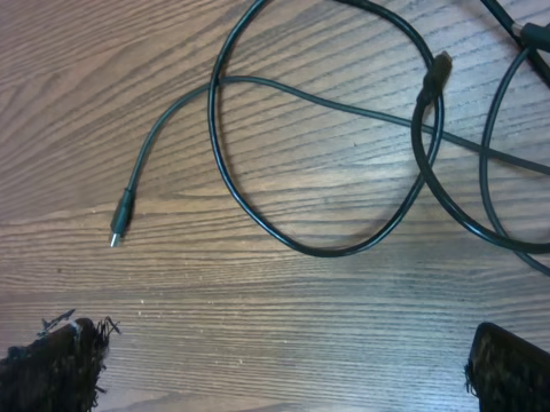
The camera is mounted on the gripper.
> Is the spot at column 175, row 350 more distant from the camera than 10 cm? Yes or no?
Yes.
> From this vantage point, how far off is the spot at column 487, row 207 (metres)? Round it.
0.20
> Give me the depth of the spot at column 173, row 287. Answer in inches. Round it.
12
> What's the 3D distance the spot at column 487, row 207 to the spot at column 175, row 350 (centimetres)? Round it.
25
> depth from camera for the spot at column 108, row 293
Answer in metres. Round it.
0.33
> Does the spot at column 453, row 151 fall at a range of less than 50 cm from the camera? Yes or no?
Yes.
